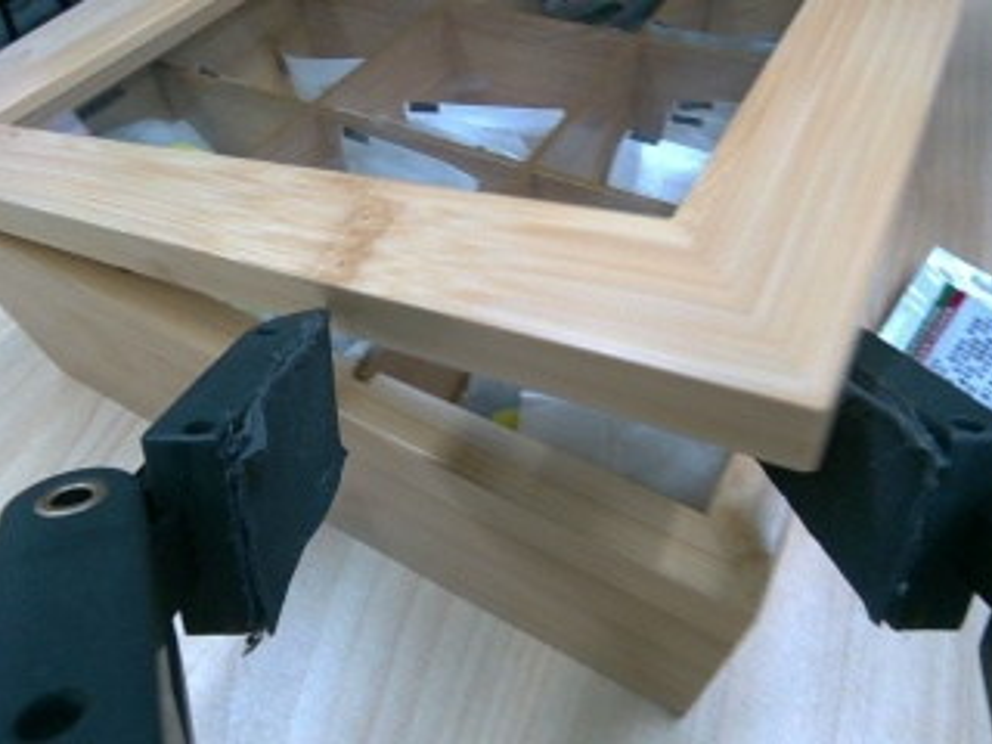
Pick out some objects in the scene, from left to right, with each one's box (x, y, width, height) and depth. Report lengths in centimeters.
- white tea packet: [99, 118, 115, 34]; 21.0 cm
- white tea packet: [282, 53, 84, 49]; 25.4 cm
- white tea packet: [341, 130, 136, 62]; 18.8 cm
- white tea packet: [406, 102, 158, 59]; 20.1 cm
- white tea packet: [608, 130, 102, 75]; 20.0 cm

